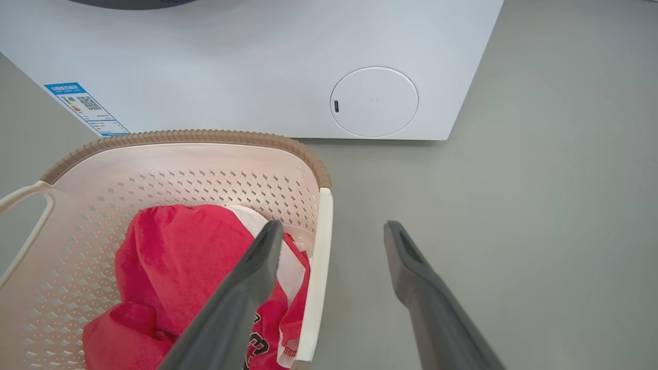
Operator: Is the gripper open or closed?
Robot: Open
Operator: Depth of the white washing machine seen at (232, 61) from the viewer?
Robot: 11.9 in
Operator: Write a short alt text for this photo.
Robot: A gripper hovers beside a laundry basket of red fabric in front of a white appliance.
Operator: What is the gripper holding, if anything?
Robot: Nothing
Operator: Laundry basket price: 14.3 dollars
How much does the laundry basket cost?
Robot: The laundry basket costs 14.3 dollars.
Operator: Who's farther from the camera here, point (461, 228) or point (145, 272)?
Robot: point (461, 228)
